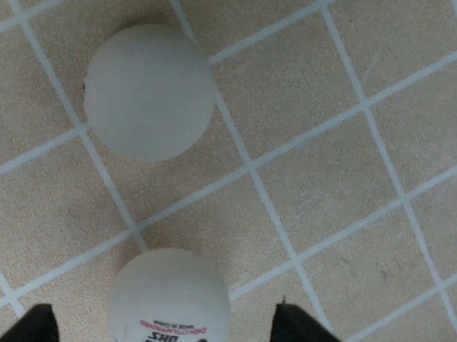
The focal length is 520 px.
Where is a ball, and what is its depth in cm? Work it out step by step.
Location: (149, 81)
Edge pixels: (149, 24), (149, 161)
Size in the image = 161 - 24 = 137 px
Actual size: about 3.8 cm
Distance from the camera = focal length * actual size / size in the image = 520 * 3.8 / 137 = 14.4 cm
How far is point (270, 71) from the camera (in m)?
0.183
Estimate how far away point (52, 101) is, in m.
0.171
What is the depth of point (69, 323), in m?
0.181
